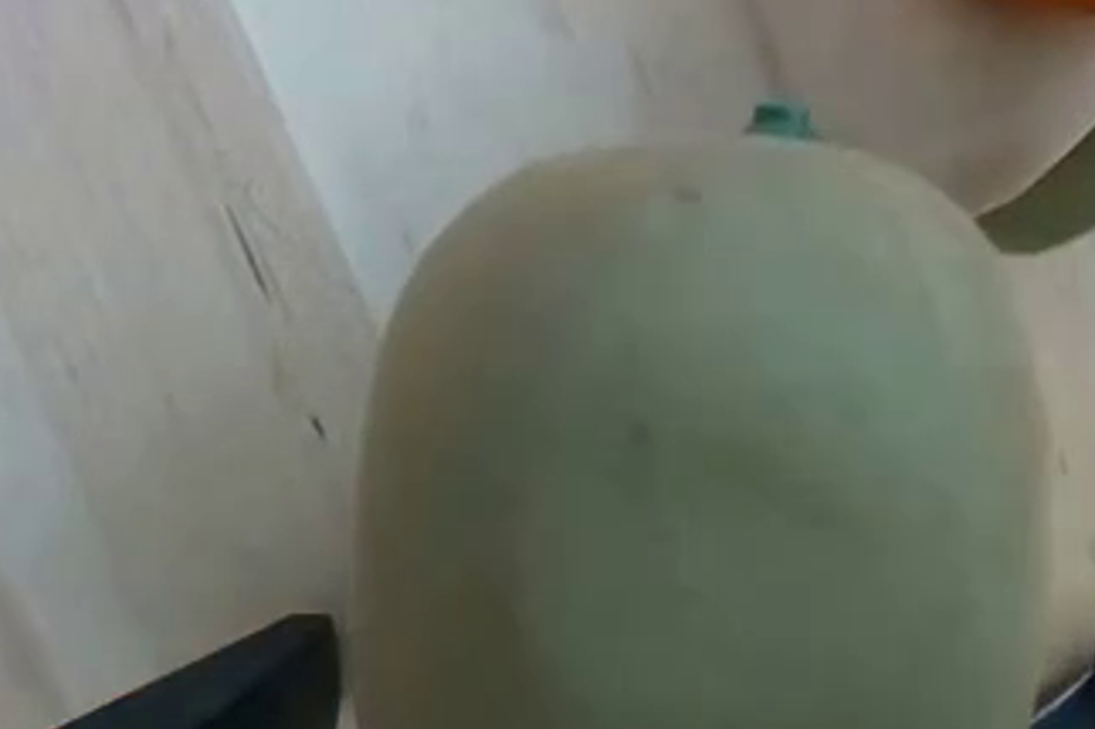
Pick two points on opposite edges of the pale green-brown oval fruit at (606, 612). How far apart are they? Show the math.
Actual size: about 4.6 cm
Edges: (356, 595), (1033, 641)
Size in the image = sqrt((1033 - 356)^2 + (641 - 595)^2) = 679 px
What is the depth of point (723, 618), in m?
0.067
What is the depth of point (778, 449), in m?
0.066
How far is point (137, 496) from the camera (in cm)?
10.6
